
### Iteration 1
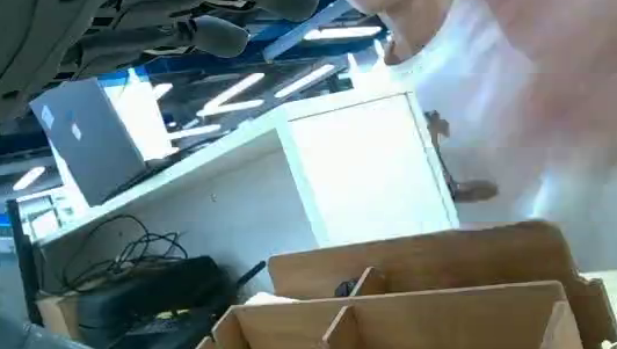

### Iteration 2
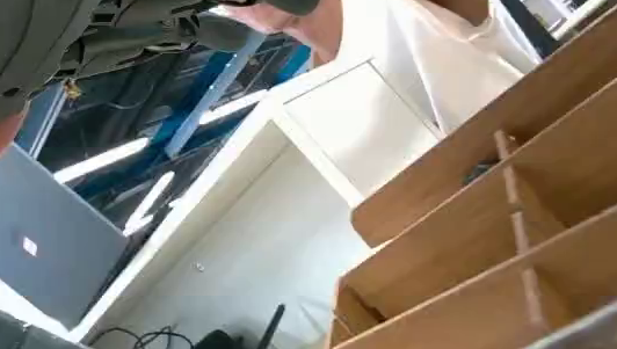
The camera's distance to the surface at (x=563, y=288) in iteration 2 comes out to 14.7 cm.
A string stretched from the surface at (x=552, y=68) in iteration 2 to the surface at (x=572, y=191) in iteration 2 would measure 5.1 cm.
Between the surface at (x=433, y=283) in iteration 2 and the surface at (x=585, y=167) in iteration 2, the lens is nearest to the surface at (x=585, y=167) in iteration 2.
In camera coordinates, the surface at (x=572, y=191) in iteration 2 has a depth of 18.2 cm.
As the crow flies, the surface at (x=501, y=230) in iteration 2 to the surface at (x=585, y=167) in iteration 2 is 3.8 cm.
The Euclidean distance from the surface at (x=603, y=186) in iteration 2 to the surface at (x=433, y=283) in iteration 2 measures 8.0 cm.
